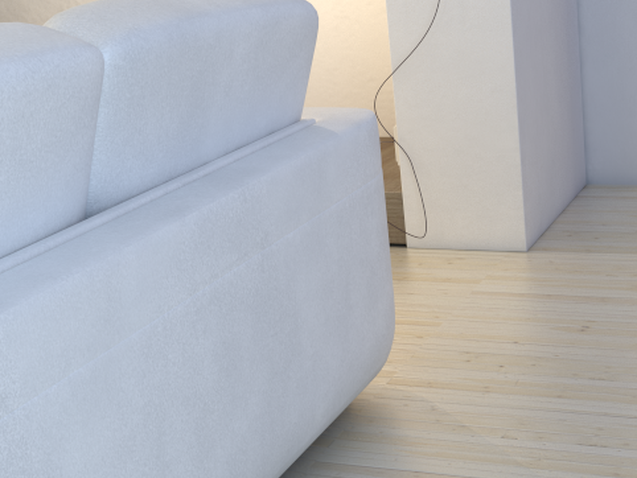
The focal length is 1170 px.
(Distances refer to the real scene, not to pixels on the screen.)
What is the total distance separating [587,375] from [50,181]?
124cm

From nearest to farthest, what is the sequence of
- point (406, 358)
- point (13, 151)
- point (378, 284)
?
point (13, 151) < point (378, 284) < point (406, 358)

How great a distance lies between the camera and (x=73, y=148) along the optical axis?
5.17 feet

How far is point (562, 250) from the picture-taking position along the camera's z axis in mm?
3140

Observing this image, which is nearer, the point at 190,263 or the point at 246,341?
the point at 190,263

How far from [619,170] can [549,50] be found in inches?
23.6

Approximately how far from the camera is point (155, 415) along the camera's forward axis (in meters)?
1.58

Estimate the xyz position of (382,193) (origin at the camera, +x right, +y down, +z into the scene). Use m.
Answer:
(0.12, -0.09, 2.26)

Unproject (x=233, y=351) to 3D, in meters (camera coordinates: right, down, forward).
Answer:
(-0.12, 0.16, 1.76)

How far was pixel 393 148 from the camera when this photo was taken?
3.83m

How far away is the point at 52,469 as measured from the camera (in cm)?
140

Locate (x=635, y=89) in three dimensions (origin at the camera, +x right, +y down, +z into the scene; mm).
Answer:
(998, -472, 3610)

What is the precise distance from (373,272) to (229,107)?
466 millimetres

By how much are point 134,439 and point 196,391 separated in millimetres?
149

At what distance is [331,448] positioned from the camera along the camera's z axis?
218 centimetres

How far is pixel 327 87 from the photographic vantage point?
4064 millimetres

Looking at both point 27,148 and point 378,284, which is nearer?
point 27,148

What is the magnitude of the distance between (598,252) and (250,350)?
5.06 ft

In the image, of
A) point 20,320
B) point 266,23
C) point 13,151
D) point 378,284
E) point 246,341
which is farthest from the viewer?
point 378,284

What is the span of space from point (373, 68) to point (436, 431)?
2.00 metres

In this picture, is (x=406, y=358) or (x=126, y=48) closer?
(x=126, y=48)

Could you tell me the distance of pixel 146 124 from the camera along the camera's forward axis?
172cm

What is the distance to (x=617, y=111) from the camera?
3.66m
